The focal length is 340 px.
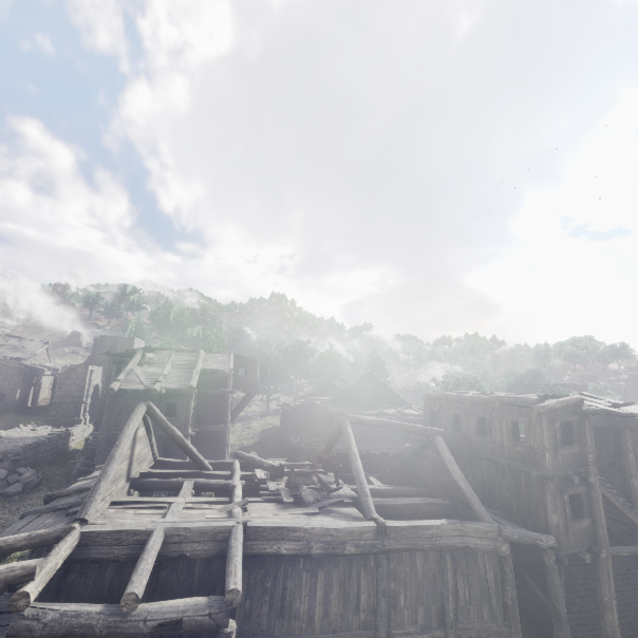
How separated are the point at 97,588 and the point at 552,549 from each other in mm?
15694

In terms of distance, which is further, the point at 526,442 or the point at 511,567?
the point at 526,442

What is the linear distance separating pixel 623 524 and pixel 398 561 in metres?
13.6

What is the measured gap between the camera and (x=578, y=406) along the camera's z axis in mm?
14779

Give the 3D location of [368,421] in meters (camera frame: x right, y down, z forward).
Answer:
(2.44, 5.16, 16.68)

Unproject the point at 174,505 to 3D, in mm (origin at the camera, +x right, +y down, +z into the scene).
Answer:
(-5098, 6653, 12061)

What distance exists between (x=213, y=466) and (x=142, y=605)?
11.0 m

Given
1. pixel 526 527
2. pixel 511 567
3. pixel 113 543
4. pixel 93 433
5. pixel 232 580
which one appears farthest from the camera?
pixel 93 433

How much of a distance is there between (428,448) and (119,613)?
1405 cm

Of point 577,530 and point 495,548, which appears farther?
point 577,530

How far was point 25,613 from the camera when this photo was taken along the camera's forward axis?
740 centimetres

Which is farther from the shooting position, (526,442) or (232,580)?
(526,442)

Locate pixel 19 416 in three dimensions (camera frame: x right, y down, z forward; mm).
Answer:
(-32965, 10916, 37720)

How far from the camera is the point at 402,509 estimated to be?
1383 cm

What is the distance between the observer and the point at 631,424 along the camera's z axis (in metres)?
14.9

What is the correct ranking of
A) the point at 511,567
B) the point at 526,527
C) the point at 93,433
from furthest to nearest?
1. the point at 93,433
2. the point at 526,527
3. the point at 511,567

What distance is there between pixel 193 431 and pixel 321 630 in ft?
54.9

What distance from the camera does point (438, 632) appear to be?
36.2ft

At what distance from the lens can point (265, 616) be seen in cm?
1007

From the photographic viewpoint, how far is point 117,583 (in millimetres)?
9570

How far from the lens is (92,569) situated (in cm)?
954

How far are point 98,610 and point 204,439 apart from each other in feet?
66.8

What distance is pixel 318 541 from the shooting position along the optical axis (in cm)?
1090
